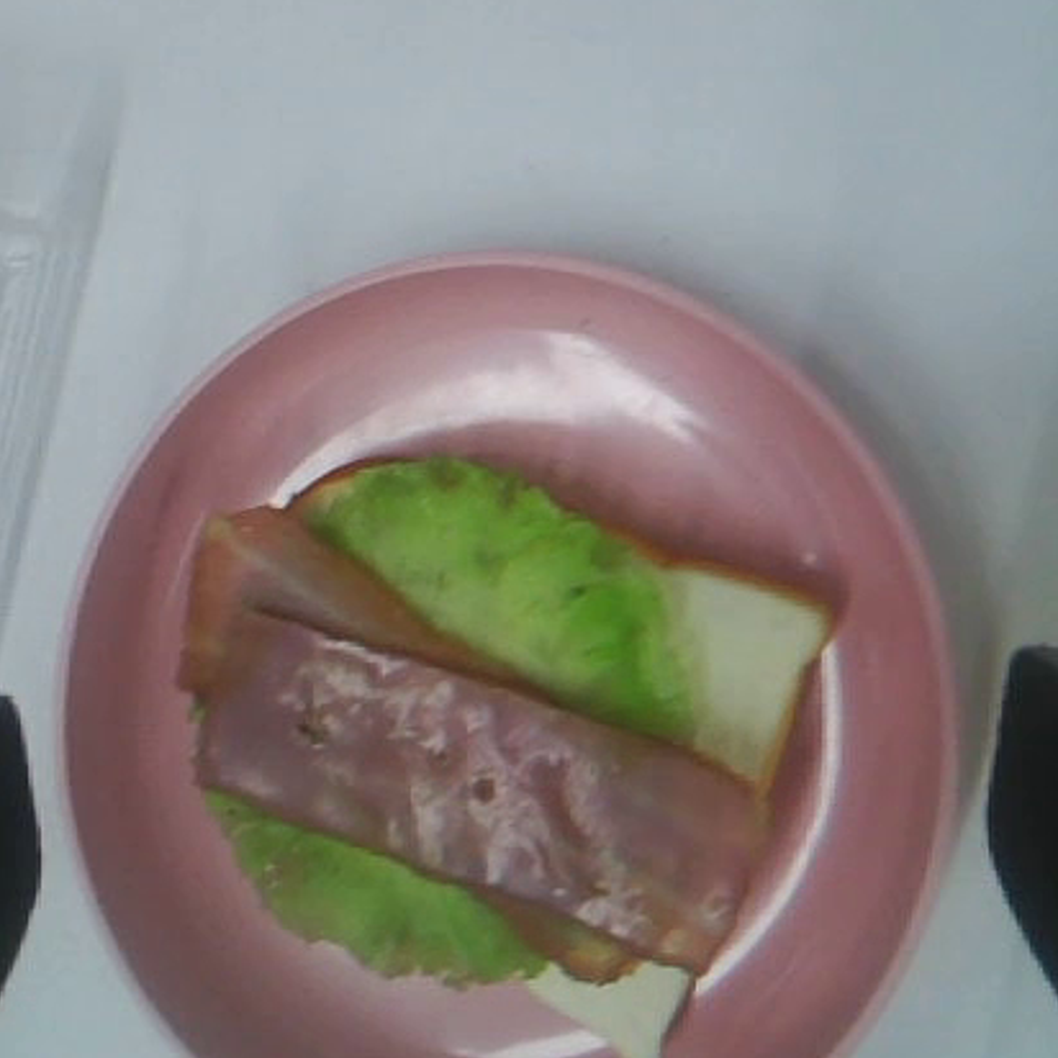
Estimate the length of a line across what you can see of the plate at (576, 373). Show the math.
True span ≈ 19.9 cm
Edges: (68, 674), (948, 674)
Apparent span = 948 - 68 = 880 px
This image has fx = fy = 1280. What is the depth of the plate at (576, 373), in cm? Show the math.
Distance from the camera = focal length × true span / apparent span = 1280 × 19.9 / 880 = 28.9 cm
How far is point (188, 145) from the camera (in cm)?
33.7
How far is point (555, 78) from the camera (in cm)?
31.6
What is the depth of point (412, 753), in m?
0.29
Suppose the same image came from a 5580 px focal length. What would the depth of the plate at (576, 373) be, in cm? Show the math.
Distance from the camera = focal length × true span / apparent span = 5580 × 19.9 / 880 = 126.2 cm
